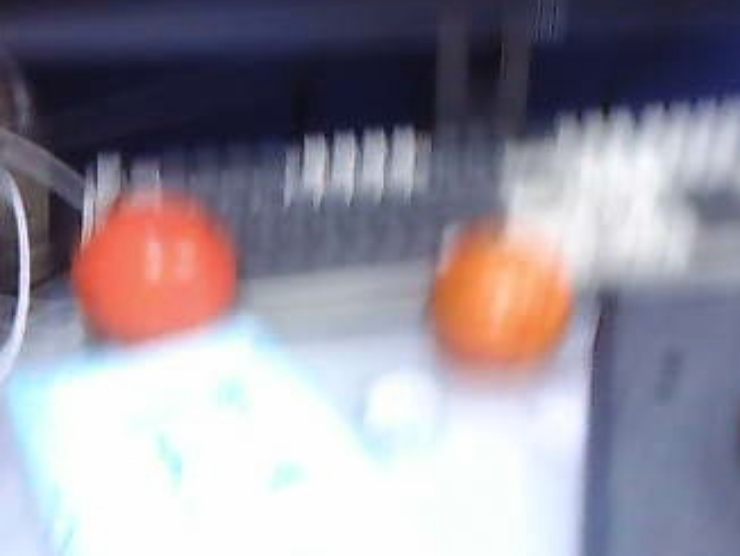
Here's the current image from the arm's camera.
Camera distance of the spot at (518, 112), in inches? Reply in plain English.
The spot at (518, 112) is at a depth of 27.3 in.
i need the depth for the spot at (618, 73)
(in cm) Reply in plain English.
Seen from the camera, the spot at (618, 73) lies at a depth of 73.3 cm.
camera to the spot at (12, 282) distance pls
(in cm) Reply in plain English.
The distance between the lens and the spot at (12, 282) is 59.8 cm.
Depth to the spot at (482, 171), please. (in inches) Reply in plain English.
The distance from the camera to the spot at (482, 171) is 25.5 in.
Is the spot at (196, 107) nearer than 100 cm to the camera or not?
Yes.
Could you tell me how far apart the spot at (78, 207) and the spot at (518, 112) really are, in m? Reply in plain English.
The distance of the spot at (78, 207) from the spot at (518, 112) is about 0.289 m.
